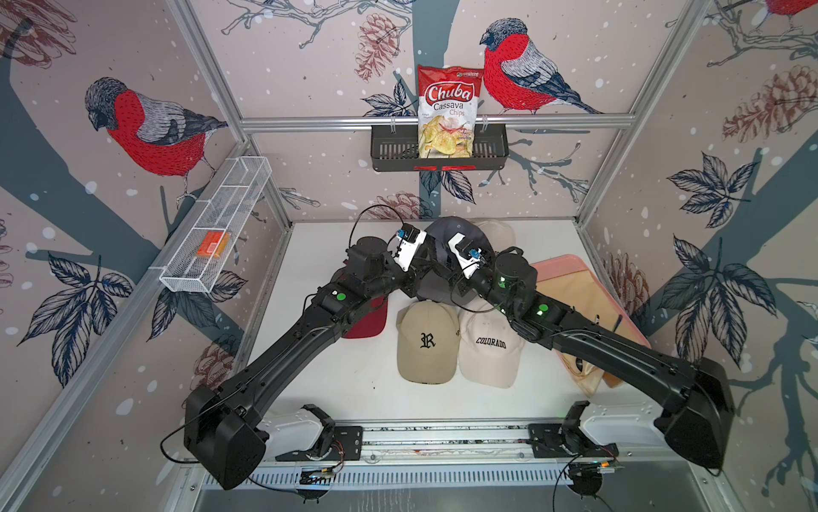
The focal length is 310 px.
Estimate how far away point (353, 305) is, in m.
0.528
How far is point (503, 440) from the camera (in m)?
0.759
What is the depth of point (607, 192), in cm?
113.0
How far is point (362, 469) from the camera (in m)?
0.719
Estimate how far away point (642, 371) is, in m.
0.446
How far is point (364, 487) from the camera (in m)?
0.701
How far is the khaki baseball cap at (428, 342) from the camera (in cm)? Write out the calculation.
True span ≈ 17.8 cm
Edge pixels: (396, 342), (459, 342)
Span in pixels = 459 - 396 = 63 px
Depth = focal length × true span / span in pixels = 310 × 17.8 / 63 = 87.6 cm
